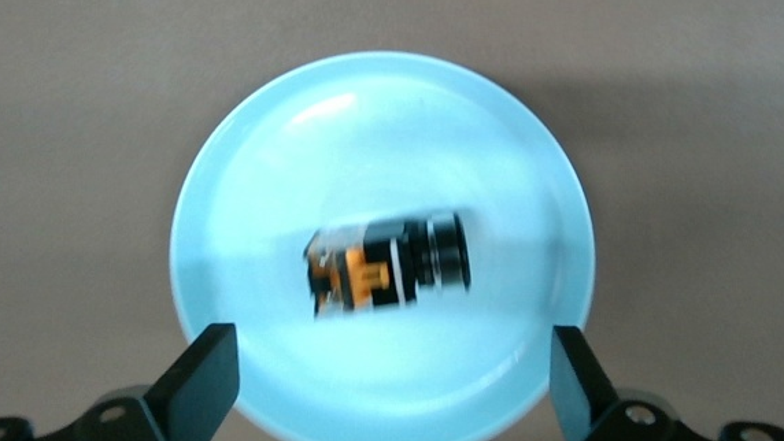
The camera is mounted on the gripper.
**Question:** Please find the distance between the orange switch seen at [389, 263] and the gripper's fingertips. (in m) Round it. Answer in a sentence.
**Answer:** Right now, the orange switch seen at [389, 263] is 0.06 m from the gripper tips.

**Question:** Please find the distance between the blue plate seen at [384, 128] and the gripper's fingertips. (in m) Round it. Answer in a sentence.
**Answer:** Right now, the blue plate seen at [384, 128] is 0.10 m from the gripper tips.

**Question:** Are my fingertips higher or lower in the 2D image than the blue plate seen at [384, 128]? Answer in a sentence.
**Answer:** In the 2D image, the fingertips appear lower than the blue plate seen at [384, 128].

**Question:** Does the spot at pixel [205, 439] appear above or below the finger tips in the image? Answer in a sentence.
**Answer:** The spot at pixel [205, 439] appears below the finger tips in the image.

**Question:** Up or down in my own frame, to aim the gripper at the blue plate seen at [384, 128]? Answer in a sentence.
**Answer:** In the gripper's own frame, pointing straight at the blue plate seen at [384, 128] requires the gripper to move up.

